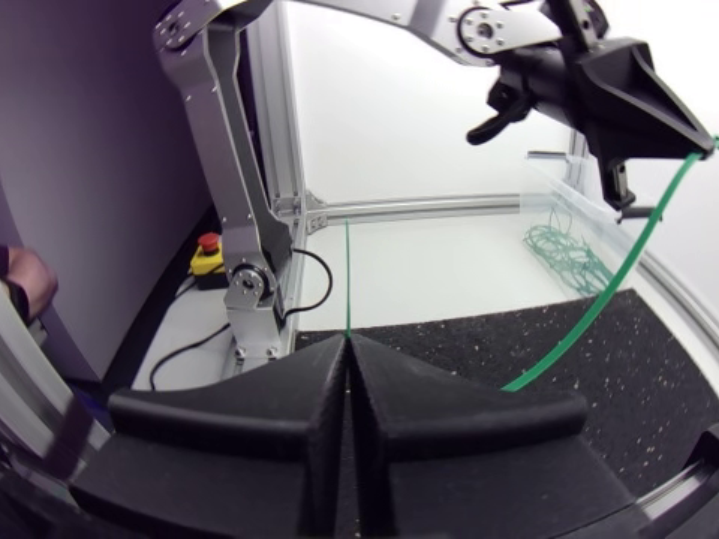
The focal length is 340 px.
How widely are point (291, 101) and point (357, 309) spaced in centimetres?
41.7

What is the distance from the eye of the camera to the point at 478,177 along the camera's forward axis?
29.92 inches

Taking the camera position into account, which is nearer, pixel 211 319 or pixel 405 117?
pixel 211 319

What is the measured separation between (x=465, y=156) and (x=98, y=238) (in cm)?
148.1

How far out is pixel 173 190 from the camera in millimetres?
1876

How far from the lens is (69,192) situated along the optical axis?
995 mm

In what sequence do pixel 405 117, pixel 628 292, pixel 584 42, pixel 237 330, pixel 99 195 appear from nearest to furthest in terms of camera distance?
pixel 584 42 < pixel 237 330 < pixel 628 292 < pixel 405 117 < pixel 99 195

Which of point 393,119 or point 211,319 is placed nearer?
point 211,319

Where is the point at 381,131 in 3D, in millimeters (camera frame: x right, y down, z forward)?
(48, -295, 685)

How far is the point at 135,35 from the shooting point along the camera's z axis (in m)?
1.27

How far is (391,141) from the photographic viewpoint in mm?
700

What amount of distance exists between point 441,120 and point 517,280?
382 mm

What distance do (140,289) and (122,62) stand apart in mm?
1233

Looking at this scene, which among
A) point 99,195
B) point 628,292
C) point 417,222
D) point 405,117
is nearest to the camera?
point 628,292

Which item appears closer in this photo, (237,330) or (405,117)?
(237,330)

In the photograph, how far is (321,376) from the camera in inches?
2.57

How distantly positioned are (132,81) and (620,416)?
7.310 ft

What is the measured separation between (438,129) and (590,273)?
0.44 meters

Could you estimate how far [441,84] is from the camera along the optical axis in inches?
24.98

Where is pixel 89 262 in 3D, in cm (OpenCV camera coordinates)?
(-115.0, -1.2, 111.8)

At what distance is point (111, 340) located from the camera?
3.961 feet

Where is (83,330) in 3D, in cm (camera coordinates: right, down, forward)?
(-112.3, 26.6, 103.8)

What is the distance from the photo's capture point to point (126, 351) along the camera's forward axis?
48.58 inches
